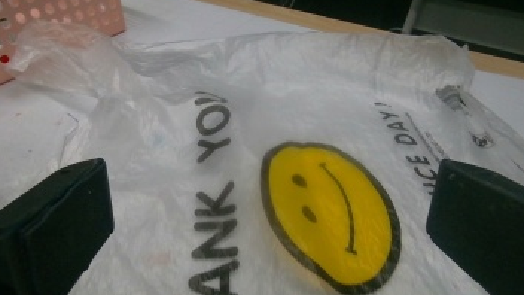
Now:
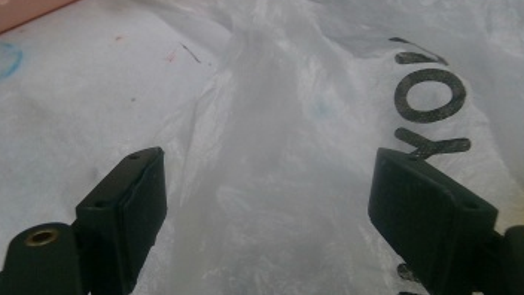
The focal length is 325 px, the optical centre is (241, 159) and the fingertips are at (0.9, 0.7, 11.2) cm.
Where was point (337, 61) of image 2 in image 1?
[162, 109]
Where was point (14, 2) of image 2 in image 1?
out of view
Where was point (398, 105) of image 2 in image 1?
[198, 127]
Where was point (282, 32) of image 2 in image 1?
[130, 96]
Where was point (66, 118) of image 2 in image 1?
out of view
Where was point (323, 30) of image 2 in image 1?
[152, 92]
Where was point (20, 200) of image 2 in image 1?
out of view
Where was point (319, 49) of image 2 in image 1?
[152, 104]
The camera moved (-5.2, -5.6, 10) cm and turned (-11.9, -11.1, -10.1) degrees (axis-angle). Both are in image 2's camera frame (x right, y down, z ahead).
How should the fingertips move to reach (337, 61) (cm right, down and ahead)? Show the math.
In image 1: (162, 109)
Lens distortion: small
Corrected for the turn = (162, 109) rotated by (11.9, 11.1, 10.1) degrees = (240, 31)
Parallax in x = 240 - 337 = -97 px
Pixels from centre = 240 - 241 = -1 px
Depth = (focal length · move right - pixels from centre · move ahead) / parallax = (325 · (-5.2) - (-1) · 10) / (-97) = (-1690 - (-10)) / (-97) = -1680 / (-97) = 17.3 cm
Right of the camera = (x - centre x) · depth / focal length = (337 - 241) · 17.3 / 325 = 5.1 cm
Down from the camera = (y - centre y) · depth / focal length = (61 - 159) · 17.3 / 325 = -5.2 cm
Offset = (right, down, depth) - fingertips = (5.1, -5.2, 17.3) - (0.9, 0.7, 11.2) = (4.2, -5.9, 6.1) cm
Between the fingers? no
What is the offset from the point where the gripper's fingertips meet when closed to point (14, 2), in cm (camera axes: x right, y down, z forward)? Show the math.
In image 1: out of view, so can't triangulate
Estimated depth ≈ 21.3 cm
Right of the camera ≈ -15.1 cm
Down from the camera ≈ -10.4 cm
Offset = (right, down, depth) - fingertips = (-15.1, -10.4, 21.3) - (0.9, 0.7, 11.2) = (-16.0, -11.1, 10.1) cm
Between the fingers? no
